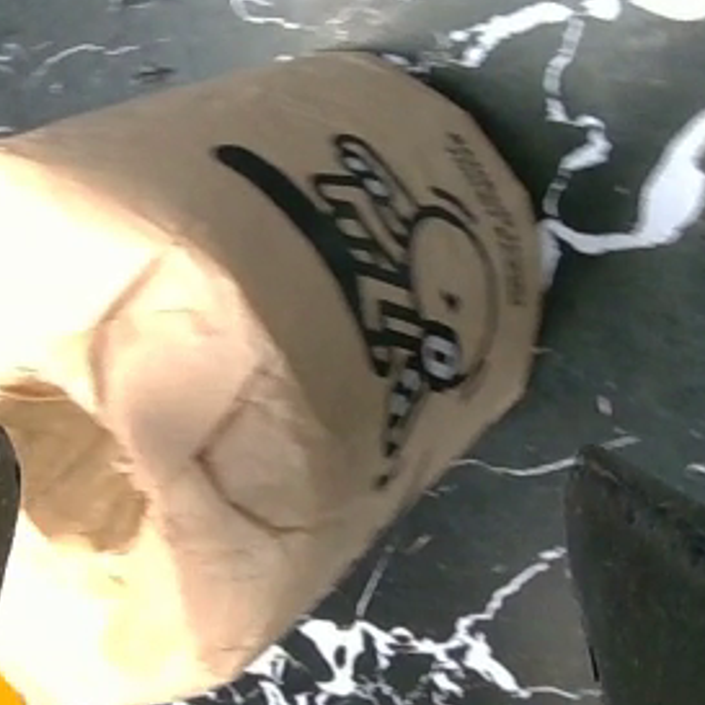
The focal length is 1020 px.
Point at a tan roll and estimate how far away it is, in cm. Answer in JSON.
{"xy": [238, 303], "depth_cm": 14.3}
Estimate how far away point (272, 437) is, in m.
0.146
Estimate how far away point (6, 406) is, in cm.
17.7
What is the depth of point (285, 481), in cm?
14.9
